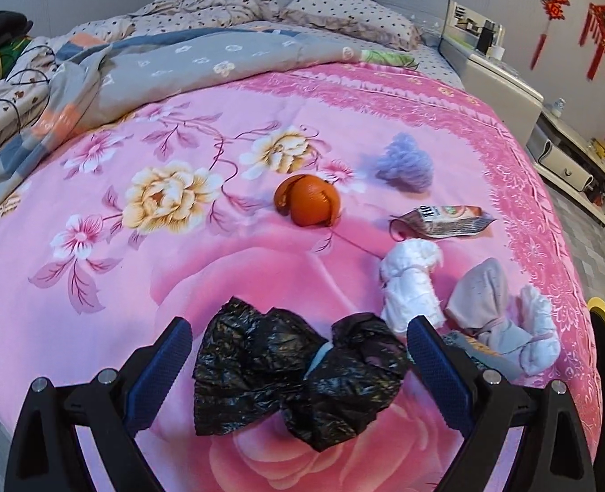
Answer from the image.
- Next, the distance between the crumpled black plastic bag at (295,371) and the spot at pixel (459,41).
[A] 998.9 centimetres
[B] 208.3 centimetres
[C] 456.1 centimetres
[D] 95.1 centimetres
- B
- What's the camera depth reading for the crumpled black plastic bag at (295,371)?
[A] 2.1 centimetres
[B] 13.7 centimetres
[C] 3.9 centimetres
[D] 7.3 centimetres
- B
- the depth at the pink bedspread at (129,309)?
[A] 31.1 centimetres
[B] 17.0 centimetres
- B
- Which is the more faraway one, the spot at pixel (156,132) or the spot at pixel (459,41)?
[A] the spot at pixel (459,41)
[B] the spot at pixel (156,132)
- A
